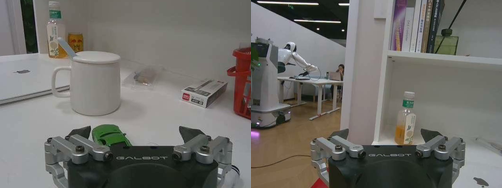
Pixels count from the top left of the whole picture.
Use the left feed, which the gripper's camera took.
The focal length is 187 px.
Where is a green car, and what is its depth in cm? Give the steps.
Location: (110, 135)
Edge pixels: (92, 136), (125, 134)
Size in the image = sqrt((125 - 92)^2 + (136 - 134)^2) = 33 px
Physical size: about 4.3 cm
Distance = focal length * physical size / size in the image = 187 * 4.3 / 33 = 24.4 cm
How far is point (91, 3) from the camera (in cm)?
85.1
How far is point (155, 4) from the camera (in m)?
0.607
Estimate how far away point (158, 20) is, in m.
0.613
